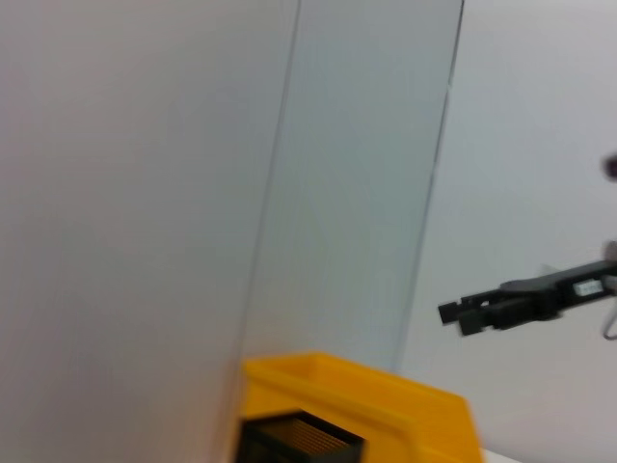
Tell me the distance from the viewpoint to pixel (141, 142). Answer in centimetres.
I'd estimate 47.3 centimetres.
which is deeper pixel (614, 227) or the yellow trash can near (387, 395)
Pixel (614, 227) sits farther back.
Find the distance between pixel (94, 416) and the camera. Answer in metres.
Close to 0.481 metres.
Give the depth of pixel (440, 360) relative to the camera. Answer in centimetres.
Pixel (440, 360) sits about 89.4 centimetres away.
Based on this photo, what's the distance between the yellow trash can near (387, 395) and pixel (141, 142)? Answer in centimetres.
Best guess: 36.4 centimetres.
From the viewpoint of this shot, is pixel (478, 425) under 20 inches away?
No.
